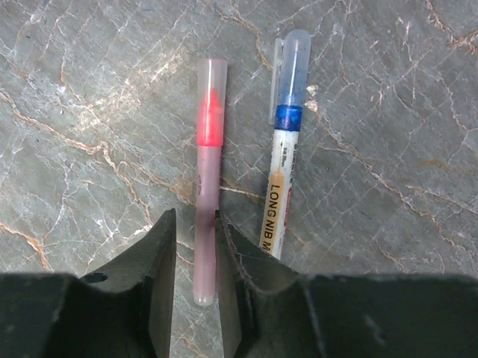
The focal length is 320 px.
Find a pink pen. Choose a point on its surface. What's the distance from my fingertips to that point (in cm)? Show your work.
Where the fingertips would meet: pixel (195, 216), depth ≈ 15.0 cm
Pink pen: pixel (213, 66), depth ≈ 14.3 cm
Forward = object depth - fingertip depth = 14.3 - 15.0 = -0.7 cm
Right of the fingertips ≈ 0.8 cm
Down from the fingertips ≈ -6.7 cm
Total distance = √(forward² + right² + down²) = √((-0.7)² + 0.8² + (-6.7)²) = 6.8 cm
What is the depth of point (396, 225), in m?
0.158
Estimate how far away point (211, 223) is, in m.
0.159
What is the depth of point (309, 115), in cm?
15.2
